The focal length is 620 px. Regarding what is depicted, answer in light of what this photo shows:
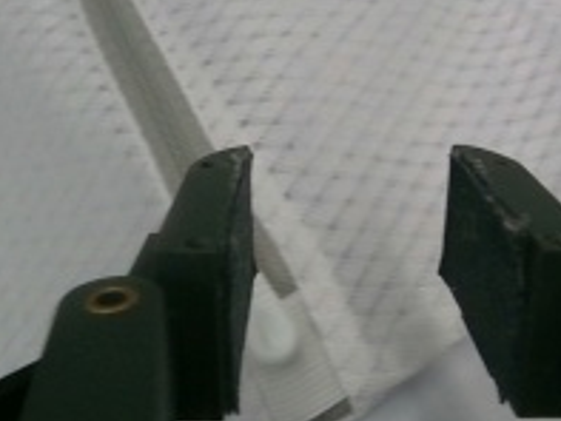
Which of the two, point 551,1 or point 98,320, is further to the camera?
point 551,1

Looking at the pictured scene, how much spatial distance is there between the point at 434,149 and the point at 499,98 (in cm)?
2.4

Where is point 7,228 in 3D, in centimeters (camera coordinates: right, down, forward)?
(-7.8, 0.5, 18.2)

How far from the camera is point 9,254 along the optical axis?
177 mm

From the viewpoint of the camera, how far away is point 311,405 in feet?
0.452

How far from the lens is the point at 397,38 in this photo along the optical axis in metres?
0.178

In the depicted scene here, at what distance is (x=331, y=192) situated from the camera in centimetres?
15.8

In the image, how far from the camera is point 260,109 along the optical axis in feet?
0.570

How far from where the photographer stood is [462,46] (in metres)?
0.173

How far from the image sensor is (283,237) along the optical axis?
155 mm

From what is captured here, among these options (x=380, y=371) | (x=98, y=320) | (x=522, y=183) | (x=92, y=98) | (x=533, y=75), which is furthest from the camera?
(x=92, y=98)

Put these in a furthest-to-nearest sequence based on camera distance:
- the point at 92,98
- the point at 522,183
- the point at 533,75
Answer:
the point at 92,98 → the point at 533,75 → the point at 522,183

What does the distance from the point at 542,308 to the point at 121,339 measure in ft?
0.159

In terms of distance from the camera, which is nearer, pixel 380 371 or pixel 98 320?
pixel 98 320

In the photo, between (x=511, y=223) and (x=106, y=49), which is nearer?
(x=511, y=223)

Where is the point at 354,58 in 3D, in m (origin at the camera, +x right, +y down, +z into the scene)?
(0.022, -0.044, 0.176)

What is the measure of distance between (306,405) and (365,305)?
0.085 ft

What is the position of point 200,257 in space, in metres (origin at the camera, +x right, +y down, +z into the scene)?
(-0.009, 0.006, 0.075)

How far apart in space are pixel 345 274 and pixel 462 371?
0.112ft

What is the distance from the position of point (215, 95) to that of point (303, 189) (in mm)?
43

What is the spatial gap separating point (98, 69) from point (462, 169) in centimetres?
14.1

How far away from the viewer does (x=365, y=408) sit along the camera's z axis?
13.5 cm

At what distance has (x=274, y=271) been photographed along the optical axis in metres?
0.150
